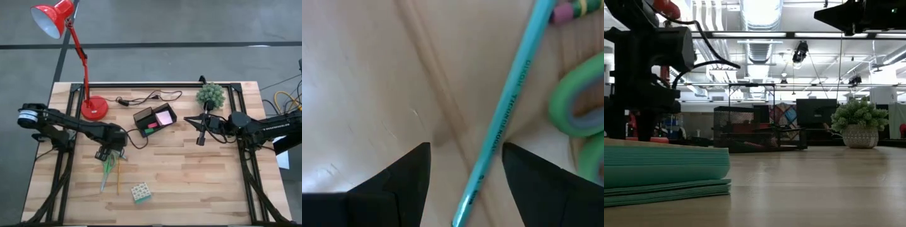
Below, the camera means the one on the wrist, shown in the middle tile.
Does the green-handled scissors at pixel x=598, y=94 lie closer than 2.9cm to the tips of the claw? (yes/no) no
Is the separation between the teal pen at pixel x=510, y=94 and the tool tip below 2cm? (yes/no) no
